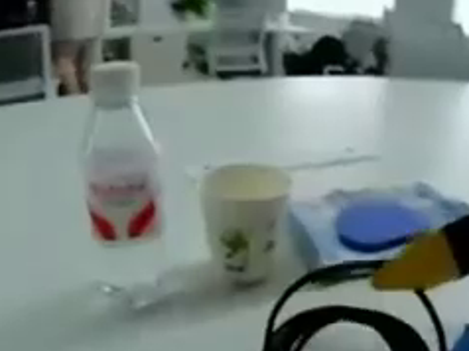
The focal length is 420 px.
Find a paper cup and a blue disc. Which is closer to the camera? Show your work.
Paper cup: pixel (249, 211), depth: about 30.1 cm
Blue disc: pixel (371, 225), depth: about 40.8 cm
Compare the depths: 30.1 < 40.8
Closer to the camera: paper cup
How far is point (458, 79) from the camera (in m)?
1.562
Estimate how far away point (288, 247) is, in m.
0.390
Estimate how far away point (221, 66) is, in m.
3.203
